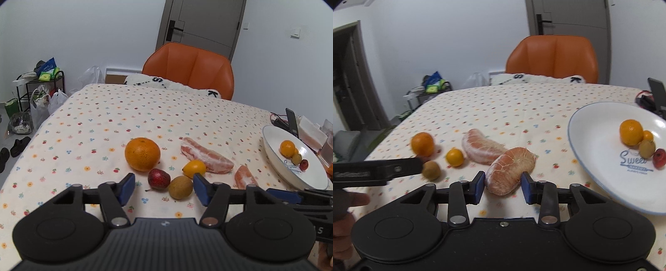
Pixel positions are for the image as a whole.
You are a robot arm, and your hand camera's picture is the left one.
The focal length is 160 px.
Which is nearer in depth, the rack at column 63, row 82 or the phone at column 291, row 122? The phone sits closer.
Would you say the red fruit at column 159, row 179 is wider than 4 centimetres? No.
Who's farther from the camera here, the orange chair at column 188, row 70 or the red fruit at column 159, row 179? The orange chair lies farther out.
Which lies at a shorter distance from the camera: the small yellow-orange fruit at column 194, row 168 or the brown kiwi-like fruit at column 180, row 187? The brown kiwi-like fruit, I think.
